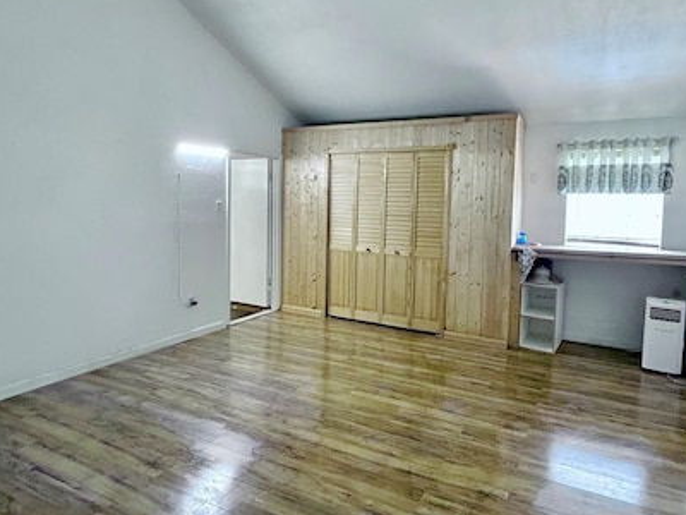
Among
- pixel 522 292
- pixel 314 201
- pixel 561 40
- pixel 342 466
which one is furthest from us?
pixel 314 201

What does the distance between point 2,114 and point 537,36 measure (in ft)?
12.8

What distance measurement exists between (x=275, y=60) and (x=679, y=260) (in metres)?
4.20

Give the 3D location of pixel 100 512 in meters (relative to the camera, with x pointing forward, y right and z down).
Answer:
(2.21, -1.06, 1.12)

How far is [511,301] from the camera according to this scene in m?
4.40

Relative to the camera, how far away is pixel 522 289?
436 centimetres

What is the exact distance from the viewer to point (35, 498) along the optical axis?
91.7 inches

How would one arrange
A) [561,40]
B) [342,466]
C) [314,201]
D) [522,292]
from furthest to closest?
[314,201] > [522,292] > [561,40] > [342,466]

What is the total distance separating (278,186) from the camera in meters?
5.76

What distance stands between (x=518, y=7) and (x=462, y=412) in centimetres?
294

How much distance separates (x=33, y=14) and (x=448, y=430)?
3.94 m

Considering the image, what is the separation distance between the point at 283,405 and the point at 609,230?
12.3 feet

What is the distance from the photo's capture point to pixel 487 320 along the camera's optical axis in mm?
4577

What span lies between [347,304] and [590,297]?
2.68 metres

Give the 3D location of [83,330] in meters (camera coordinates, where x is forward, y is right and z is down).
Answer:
(3.83, -2.02, 0.56)

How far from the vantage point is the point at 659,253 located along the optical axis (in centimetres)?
383

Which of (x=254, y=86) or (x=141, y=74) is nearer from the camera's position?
(x=141, y=74)

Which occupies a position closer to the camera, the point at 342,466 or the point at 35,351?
the point at 342,466

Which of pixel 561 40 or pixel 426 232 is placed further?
pixel 426 232

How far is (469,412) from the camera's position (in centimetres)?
310

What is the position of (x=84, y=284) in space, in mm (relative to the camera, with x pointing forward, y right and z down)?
(3790, -2002, 192)

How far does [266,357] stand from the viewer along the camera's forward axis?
421cm

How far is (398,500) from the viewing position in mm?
2211
